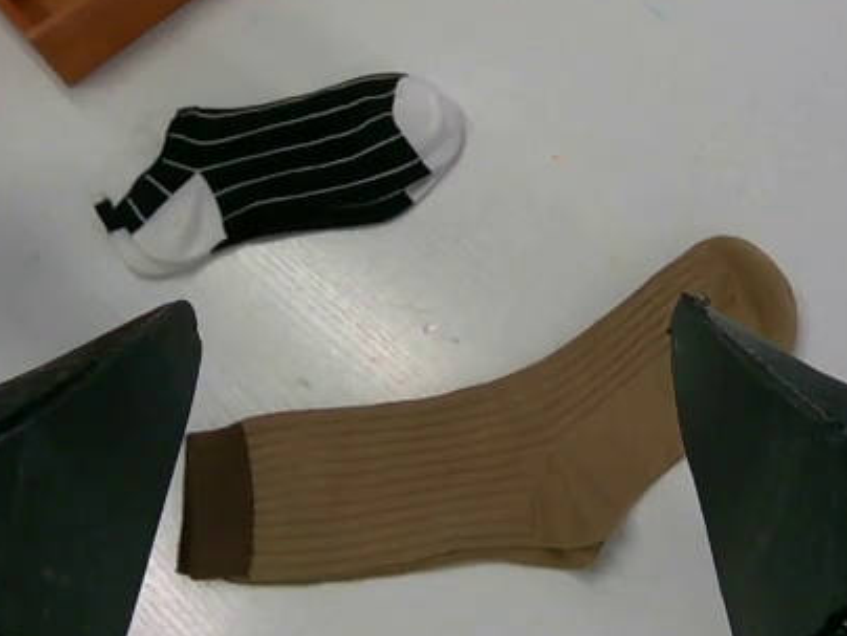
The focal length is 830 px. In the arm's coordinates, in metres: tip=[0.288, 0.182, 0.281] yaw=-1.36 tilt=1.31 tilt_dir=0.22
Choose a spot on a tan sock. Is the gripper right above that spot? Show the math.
Tan sock: pixel (523, 469)
Going straight down, the gripper lands at: (474, 497)
Error right in the image ≈ 0.024 m
Error up in the image ≈ 0.013 m
Image right, in the arm's axes = (cos(yaw), sin(yaw)) = (cos(-1.36), sin(-1.36)) = (0.209, -0.978)
Image up, in the arm's axes = (-sin(yaw), cos(yaw)) = (0.978, 0.209)
Move = error right × image right + error up × image up = 0.024 × (0.209, -0.978) + 0.013 × (0.978, 0.209) = (0.018, -0.021) m
New position = tip + move = (0.288, 0.182) + (0.018, -0.021) = (0.306, 0.161) m
Length of the move = √(0.018² + (-0.021)²) = 0.028 m
Lined up (within 0.02 m)? 0.028 ≥ 0.02, so no
